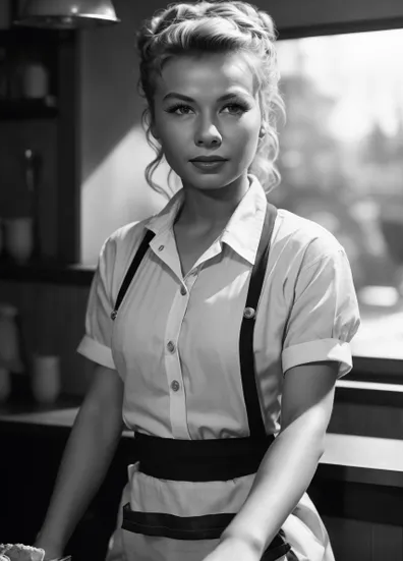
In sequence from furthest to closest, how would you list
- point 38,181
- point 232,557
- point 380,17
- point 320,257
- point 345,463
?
point 38,181
point 380,17
point 345,463
point 320,257
point 232,557

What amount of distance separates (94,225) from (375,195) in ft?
3.45

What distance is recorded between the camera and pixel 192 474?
1.80m

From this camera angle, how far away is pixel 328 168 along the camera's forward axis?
11.0 feet

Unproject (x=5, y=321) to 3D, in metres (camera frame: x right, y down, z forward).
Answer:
(-0.74, 0.15, 3.69)

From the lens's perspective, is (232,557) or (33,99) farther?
(33,99)

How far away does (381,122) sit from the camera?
3.25m

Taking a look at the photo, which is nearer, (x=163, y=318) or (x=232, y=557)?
(x=232, y=557)

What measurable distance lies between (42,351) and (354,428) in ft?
4.25

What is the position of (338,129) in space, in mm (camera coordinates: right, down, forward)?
(464, -511, 3328)

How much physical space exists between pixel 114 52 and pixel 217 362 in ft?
6.98

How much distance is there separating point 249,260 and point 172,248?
0.59ft

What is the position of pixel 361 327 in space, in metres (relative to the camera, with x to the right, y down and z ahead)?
(0.54, 0.16, 3.33)

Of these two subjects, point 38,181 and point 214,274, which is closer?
point 214,274

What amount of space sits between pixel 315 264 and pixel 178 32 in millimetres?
477

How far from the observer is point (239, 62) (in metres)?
1.75

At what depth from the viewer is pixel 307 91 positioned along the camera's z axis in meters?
3.37

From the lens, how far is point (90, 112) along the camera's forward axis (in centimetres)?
362

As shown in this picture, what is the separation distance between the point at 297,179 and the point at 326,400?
1832 millimetres

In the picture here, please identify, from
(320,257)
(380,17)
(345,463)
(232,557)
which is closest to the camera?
(232,557)

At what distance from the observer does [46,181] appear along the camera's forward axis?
374 centimetres

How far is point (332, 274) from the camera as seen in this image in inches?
67.5

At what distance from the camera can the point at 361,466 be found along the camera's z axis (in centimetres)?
246
